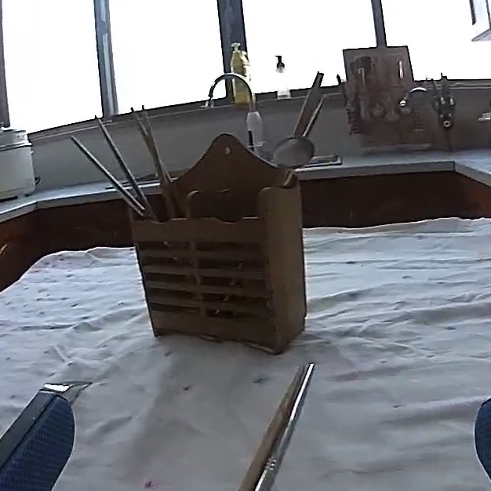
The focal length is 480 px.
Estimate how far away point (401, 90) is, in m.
1.710
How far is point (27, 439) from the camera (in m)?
0.082
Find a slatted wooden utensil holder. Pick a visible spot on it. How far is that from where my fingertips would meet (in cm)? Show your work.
Where the fingertips would meet: pixel (275, 387), depth ≈ 12.9 cm
Slatted wooden utensil holder: pixel (223, 271), depth ≈ 41.5 cm
Forward = object depth - fingertip depth = 41.5 - 12.9 = 28.6 cm
Right of the fingertips ≈ -4.2 cm
Down from the fingertips ≈ -2.2 cm
Straight-line distance = sqrt(forward^2 + right^2 + down^2) = sqrt(28.6^2 + (-4.2)^2 + (-2.2)^2) = 29.0 cm
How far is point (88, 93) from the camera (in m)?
2.238
